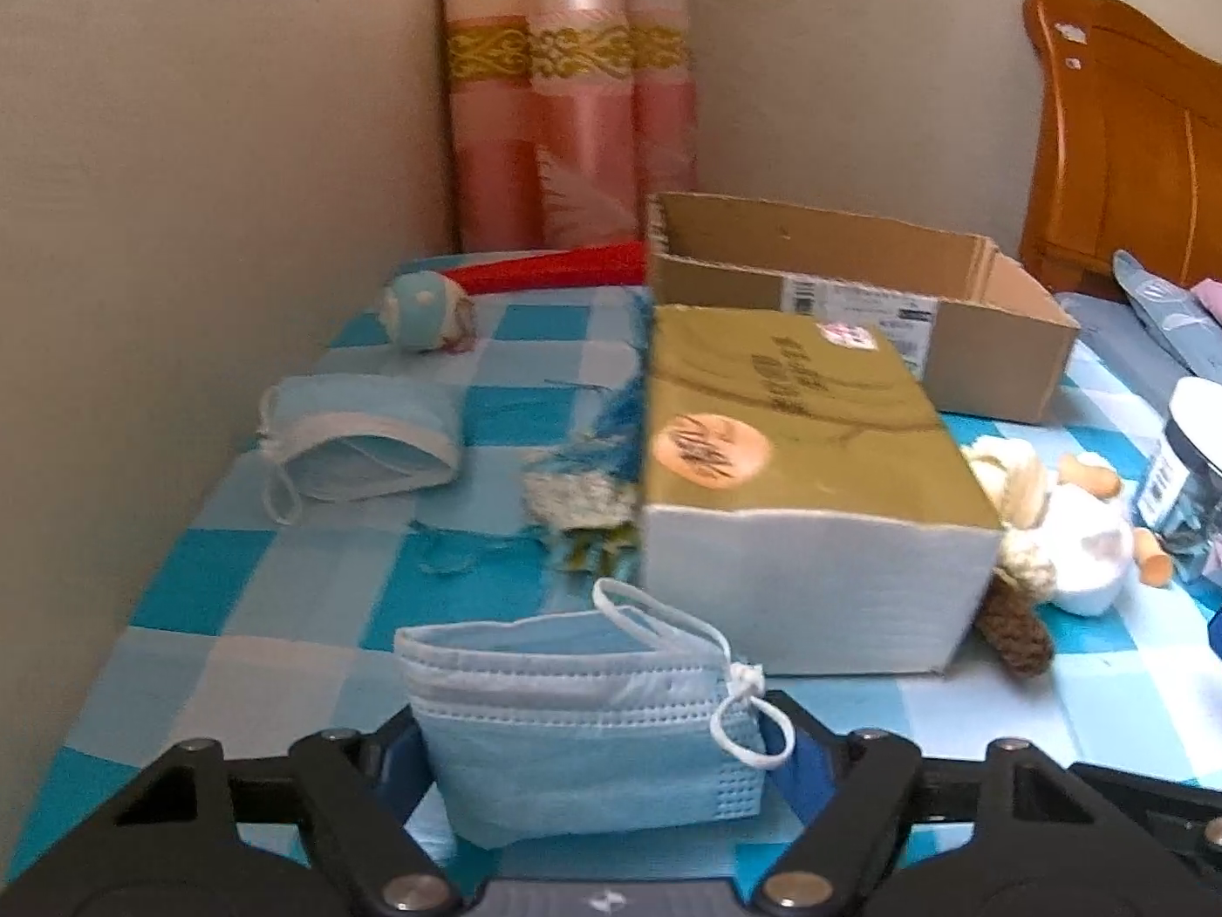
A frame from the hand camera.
The overall length of the blue face mask near column 606, row 718 works out to 7.1cm.
The distance from the camera to the blue face mask near column 606, row 718 is 12.3cm.
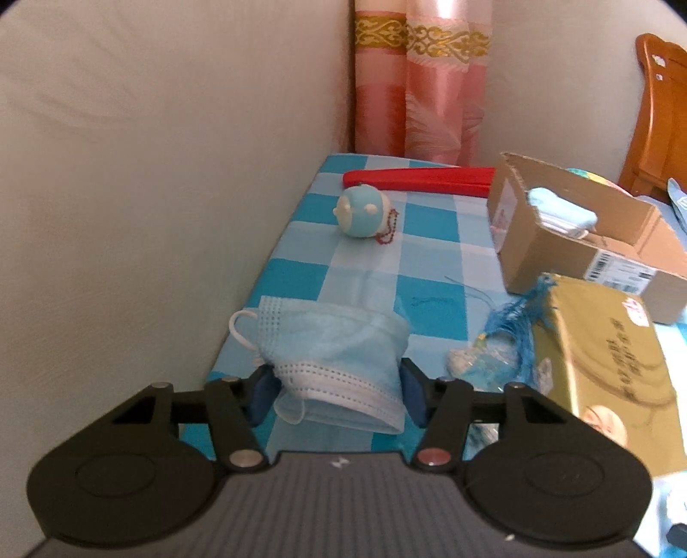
The distance from the camera to the blue face mask near column 335, row 357 is 12.3cm.
